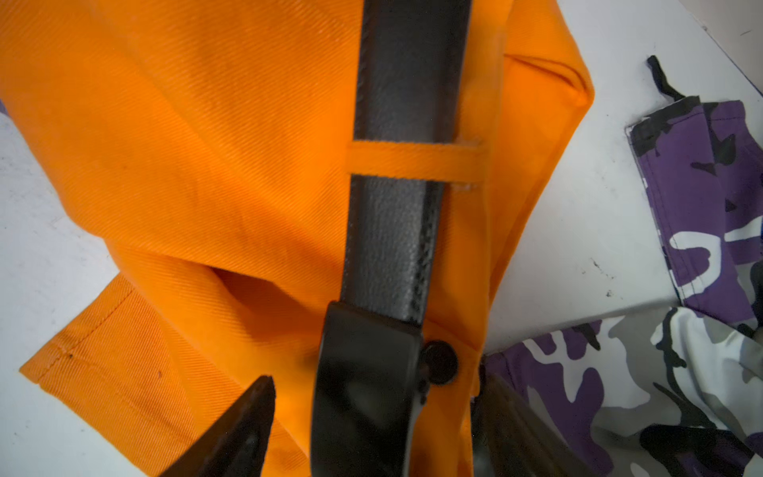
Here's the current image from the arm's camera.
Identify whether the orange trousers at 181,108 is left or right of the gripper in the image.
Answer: left
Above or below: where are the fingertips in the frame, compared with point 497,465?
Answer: above
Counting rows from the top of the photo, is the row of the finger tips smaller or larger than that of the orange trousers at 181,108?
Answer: larger
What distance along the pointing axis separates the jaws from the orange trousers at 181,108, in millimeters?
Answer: 25
